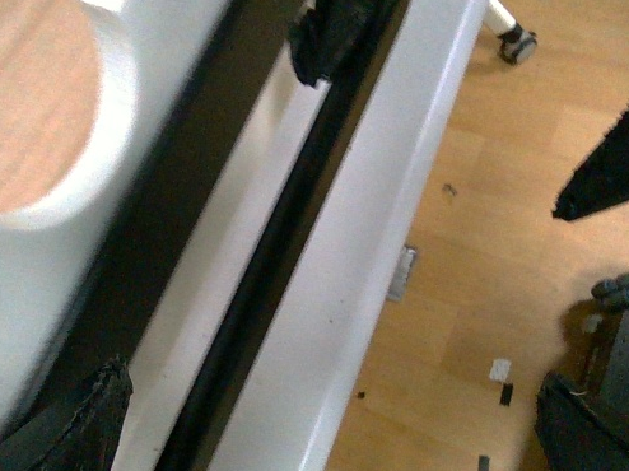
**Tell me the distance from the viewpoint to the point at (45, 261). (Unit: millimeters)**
81 mm

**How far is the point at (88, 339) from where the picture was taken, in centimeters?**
9.3 cm

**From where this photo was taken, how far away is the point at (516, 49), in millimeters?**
1089 mm

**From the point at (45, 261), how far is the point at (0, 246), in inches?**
0.4 in

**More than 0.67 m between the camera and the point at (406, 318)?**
yep

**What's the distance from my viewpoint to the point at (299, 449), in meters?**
0.242 m

